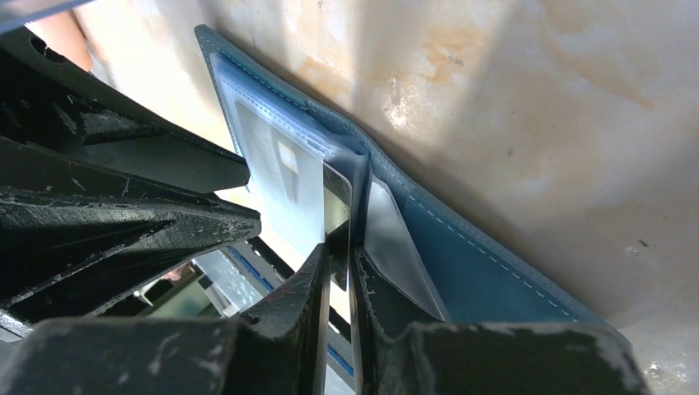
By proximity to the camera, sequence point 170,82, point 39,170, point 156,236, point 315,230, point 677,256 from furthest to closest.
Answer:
point 170,82 > point 315,230 > point 156,236 > point 39,170 > point 677,256

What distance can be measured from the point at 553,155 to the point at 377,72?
1.72 inches

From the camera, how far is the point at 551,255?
8.2 centimetres

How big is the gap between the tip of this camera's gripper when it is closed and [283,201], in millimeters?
34

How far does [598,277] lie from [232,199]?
23.2cm

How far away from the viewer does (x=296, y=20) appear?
0.095 meters

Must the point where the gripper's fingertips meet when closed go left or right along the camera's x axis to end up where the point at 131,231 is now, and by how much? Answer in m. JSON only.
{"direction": "left", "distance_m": 0.069}

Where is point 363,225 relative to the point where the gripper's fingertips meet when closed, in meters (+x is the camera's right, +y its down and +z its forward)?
(0.009, -0.012, -0.027)

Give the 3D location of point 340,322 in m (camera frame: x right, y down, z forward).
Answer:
(-0.007, 0.090, 0.263)

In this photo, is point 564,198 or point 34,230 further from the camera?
point 34,230

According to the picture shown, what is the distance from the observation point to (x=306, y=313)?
0.078m

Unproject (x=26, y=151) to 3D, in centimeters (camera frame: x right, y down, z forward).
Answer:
(-8.2, -1.2, 8.9)

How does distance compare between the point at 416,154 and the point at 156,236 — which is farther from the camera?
the point at 156,236

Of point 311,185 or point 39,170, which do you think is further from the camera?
point 311,185

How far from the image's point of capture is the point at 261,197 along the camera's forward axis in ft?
0.589

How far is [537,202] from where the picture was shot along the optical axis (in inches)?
3.00

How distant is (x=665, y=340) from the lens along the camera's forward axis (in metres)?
0.075

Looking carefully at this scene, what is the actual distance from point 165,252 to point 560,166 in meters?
0.131

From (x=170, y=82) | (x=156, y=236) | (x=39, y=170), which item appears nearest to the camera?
(x=39, y=170)

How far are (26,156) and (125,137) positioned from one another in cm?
4.2

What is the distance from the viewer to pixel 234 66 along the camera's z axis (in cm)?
12.1

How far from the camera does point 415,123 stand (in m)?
0.087

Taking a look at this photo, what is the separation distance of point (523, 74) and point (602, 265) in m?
0.044

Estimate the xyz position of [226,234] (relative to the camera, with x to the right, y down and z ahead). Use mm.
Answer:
(-48, 13, 139)

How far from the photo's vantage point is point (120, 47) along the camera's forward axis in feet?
0.754

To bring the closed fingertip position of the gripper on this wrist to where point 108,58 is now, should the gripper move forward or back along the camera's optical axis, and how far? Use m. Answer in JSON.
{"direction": "forward", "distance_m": 0.124}
